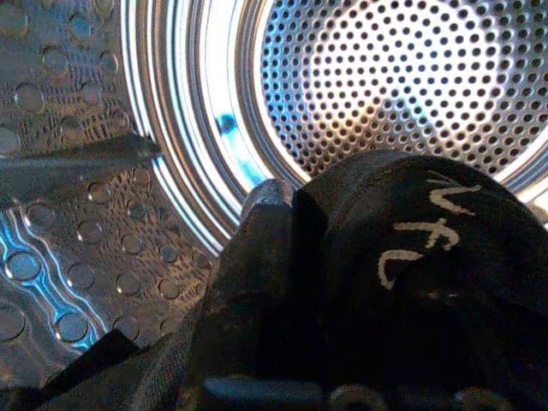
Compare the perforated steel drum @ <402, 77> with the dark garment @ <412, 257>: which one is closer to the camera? the dark garment
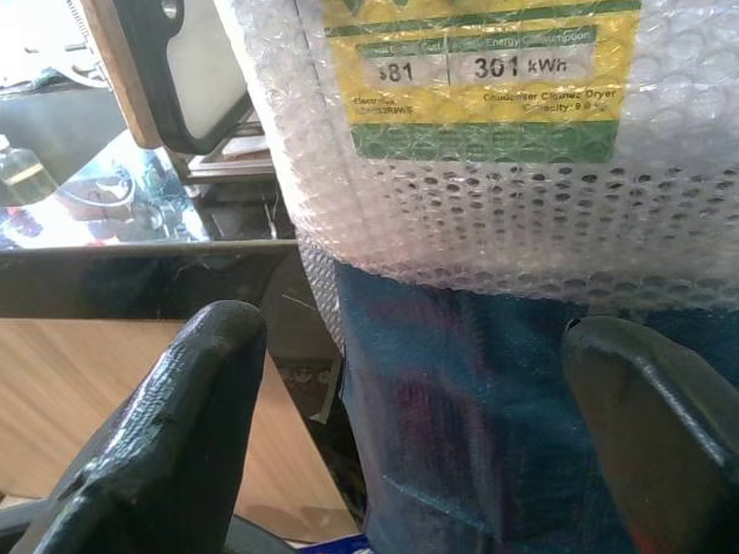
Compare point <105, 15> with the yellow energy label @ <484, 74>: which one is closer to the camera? the yellow energy label @ <484, 74>
